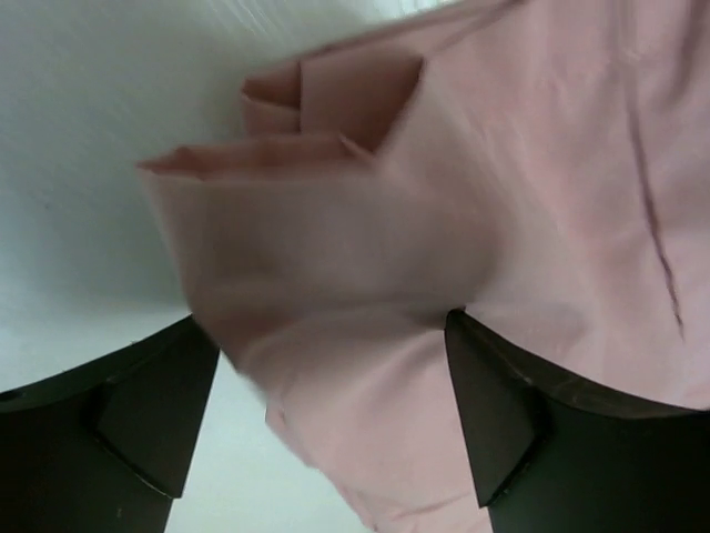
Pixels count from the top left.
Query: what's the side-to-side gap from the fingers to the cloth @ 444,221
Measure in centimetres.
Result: The lateral offset of the cloth @ 444,221 from the gripper fingertips is 3.2cm to the right.
